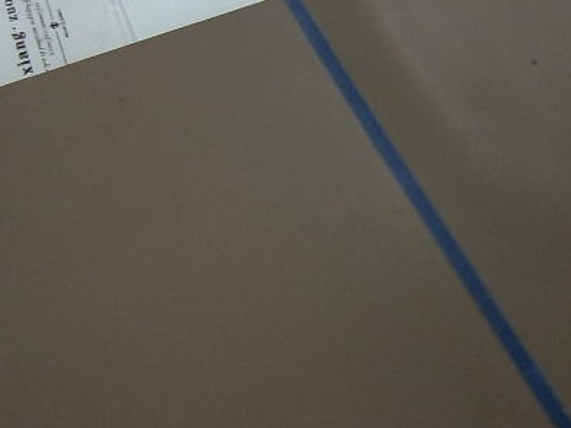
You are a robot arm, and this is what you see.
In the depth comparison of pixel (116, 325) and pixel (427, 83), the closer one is pixel (116, 325).
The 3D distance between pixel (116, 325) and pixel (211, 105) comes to 0.149 metres.
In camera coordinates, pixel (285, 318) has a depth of 0.366 metres.
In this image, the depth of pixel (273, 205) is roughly 0.394 metres.
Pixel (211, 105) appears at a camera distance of 0.419 metres.
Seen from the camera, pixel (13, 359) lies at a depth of 0.346 metres.
